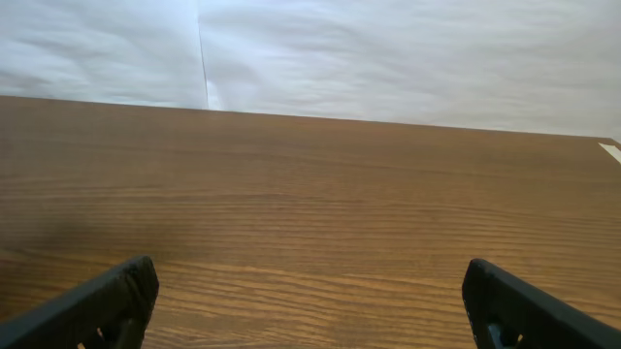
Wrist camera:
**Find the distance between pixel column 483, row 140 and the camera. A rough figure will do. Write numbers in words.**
twenty-three inches

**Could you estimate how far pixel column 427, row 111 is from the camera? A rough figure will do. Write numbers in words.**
twenty-five inches

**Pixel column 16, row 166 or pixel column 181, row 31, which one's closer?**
pixel column 16, row 166

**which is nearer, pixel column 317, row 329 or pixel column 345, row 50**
pixel column 317, row 329

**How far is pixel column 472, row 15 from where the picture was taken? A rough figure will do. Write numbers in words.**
twenty-one inches

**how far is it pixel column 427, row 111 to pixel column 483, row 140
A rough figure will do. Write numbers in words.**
five inches

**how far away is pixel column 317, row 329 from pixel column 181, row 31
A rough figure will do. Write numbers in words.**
twenty-one inches

